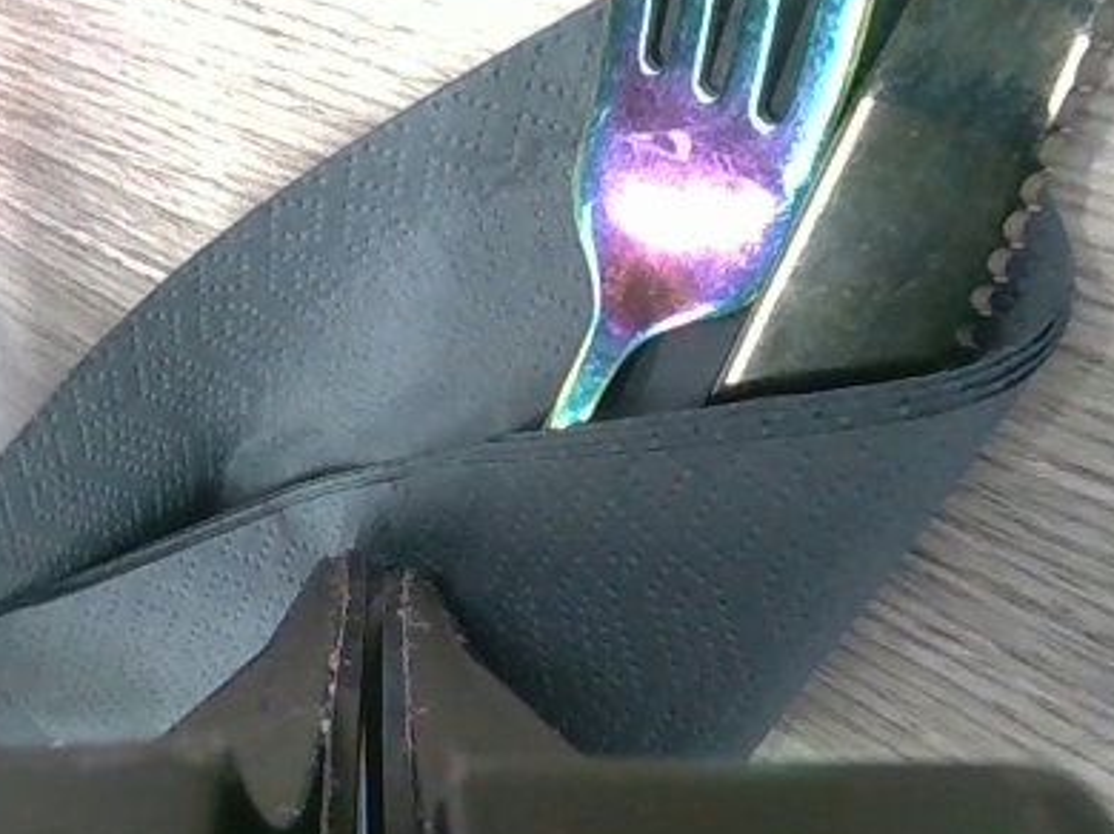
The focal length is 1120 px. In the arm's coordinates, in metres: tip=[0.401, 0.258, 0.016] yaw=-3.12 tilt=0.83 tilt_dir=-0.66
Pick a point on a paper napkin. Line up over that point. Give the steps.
Paper napkin: pixel (341, 318)
Where the gripper would land: (408, 577)
Offset right in the image ≈ -0.006 m
Offset up in the image ≈ 0.037 m
Image right, in the arm's axes = (cos(yaw), sin(yaw)) = (cos(-3.12), sin(-3.12)) = (-1.000, -0.022)
Image up, in the arm's axes = (-sin(yaw), cos(yaw)) = (0.022, -1.000)
Move = offset right × image right + offset up × image up = -0.006 × (-1.000, -0.022) + 0.037 × (0.022, -1.000) = (0.007, -0.037) m
Goal = tip + move = (0.401, 0.258) + (0.007, -0.037) = (0.408, 0.221) m
Length of the move = √(0.007² + (-0.037)²) = 0.038 m
Lined up before the move (within 0.02 m)? 0.038 ≥ 0.02, so no
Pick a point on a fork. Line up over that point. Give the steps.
Fork: pixel (669, 175)
Where the gripper would land: (408, 577)
Offset right in the image ≈ 0.037 m
Offset up in the image ≈ 0.058 m
Image right, in the arm's axes = (cos(yaw), sin(yaw)) = (cos(-3.12), sin(-3.12)) = (-1.000, -0.022)
Image up, in the arm's axes = (-sin(yaw), cos(yaw)) = (0.022, -1.000)
Move = offset right × image right + offset up × image up = 0.037 × (-1.000, -0.022) + 0.058 × (0.022, -1.000) = (-0.036, -0.059) m
Goal = tip + move = (0.401, 0.258) + (-0.036, -0.059) = (0.365, 0.199) m
Length of the move = √((-0.036)² + (-0.059)²) = 0.069 m
Lined up before the move (within 0.02 m)? 0.069 ≥ 0.02, so no
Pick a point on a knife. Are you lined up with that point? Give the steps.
Knife: pixel (955, 61)
Where the gripper would land: (408, 577)
Offset right in the image ≈ 0.061 m
Offset up in the image ≈ 0.070 m
Image right, in the arm's axes = (cos(yaw), sin(yaw)) = (cos(-3.12), sin(-3.12)) = (-1.000, -0.022)
Image up, in the arm's axes = (-sin(yaw), cos(yaw)) = (0.022, -1.000)
Move = offset right × image right + offset up × image up = 0.061 × (-1.000, -0.022) + 0.070 × (0.022, -1.000) = (-0.059, -0.071) m
Goal = tip + move = (0.401, 0.258) + (-0.059, -0.071) = (0.342, 0.187) m
Length of the move = √((-0.059)² + (-0.071)²) = 0.092 m
Lined up (within 0.02 m)? 0.092 ≥ 0.02, so no
